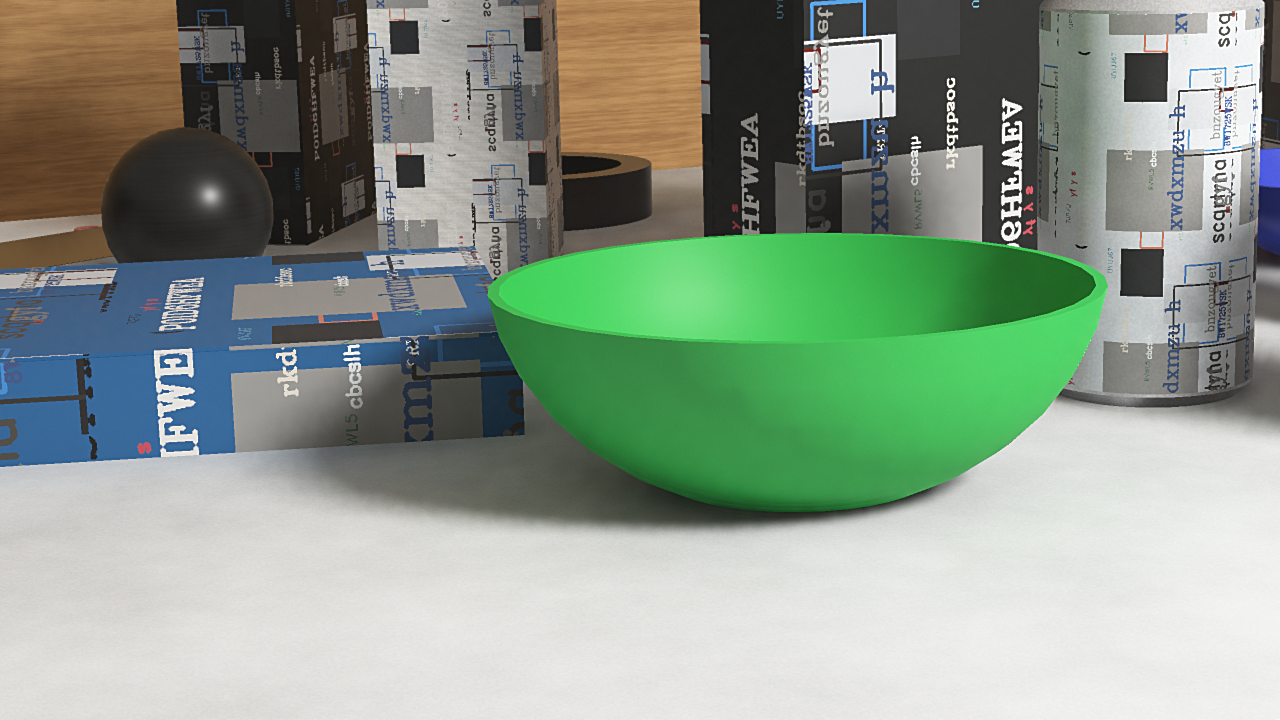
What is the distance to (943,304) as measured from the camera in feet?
2.200

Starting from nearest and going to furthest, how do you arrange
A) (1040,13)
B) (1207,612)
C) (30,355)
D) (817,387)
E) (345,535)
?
(1207,612), (817,387), (345,535), (30,355), (1040,13)

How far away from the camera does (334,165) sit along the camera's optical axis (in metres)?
1.065

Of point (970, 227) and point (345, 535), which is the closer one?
point (345, 535)

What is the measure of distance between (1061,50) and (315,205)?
1.476 ft

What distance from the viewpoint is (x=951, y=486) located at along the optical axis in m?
0.610

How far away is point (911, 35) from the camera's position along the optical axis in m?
0.805

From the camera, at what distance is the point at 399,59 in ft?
3.003

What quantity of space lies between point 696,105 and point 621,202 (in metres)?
0.439

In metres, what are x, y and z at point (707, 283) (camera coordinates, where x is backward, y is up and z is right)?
(-0.686, 0.023, 0.020)

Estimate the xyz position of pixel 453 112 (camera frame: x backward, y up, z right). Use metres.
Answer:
(-0.919, 0.098, -0.074)

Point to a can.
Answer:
[1155,188]

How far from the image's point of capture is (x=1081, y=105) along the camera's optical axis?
67.9 cm

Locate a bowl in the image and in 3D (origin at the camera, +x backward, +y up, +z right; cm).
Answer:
(798,393), at (-53.9, -0.8, 3.7)

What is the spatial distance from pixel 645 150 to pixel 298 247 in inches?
19.32

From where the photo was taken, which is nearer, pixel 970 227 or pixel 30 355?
pixel 30 355

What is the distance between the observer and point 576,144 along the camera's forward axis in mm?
1467

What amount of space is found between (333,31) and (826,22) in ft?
1.137

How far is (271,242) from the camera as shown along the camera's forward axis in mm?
1036
